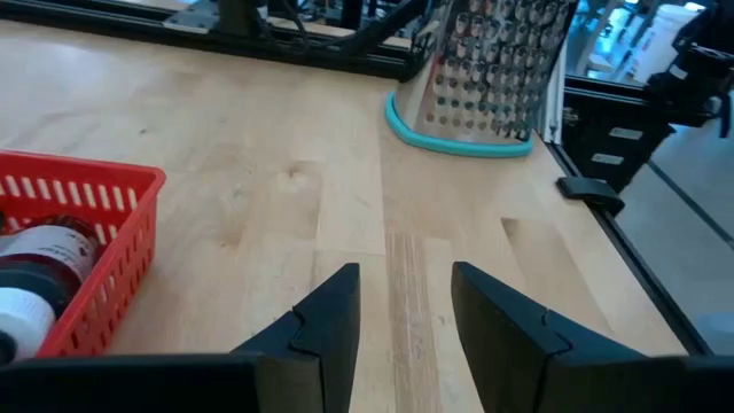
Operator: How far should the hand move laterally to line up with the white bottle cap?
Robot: 118 millimeters left
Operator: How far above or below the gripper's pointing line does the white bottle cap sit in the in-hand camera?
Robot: 14 millimeters down
